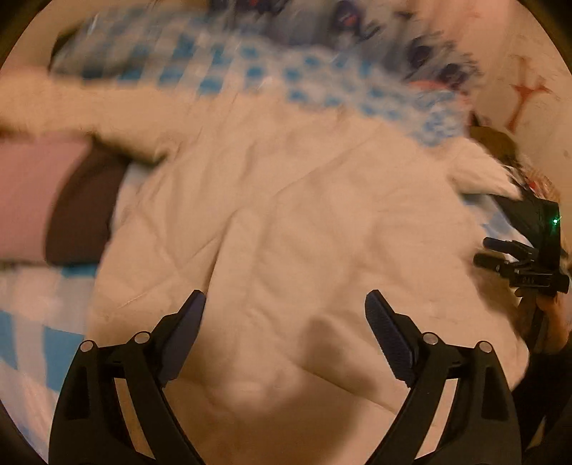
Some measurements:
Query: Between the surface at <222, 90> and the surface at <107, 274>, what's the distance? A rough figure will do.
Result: 47cm
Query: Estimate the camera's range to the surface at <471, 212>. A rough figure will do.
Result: 34cm
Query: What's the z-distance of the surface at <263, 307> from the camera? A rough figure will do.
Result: 15cm
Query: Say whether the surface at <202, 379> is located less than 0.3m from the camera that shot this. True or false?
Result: True
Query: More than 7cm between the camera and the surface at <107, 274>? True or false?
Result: True
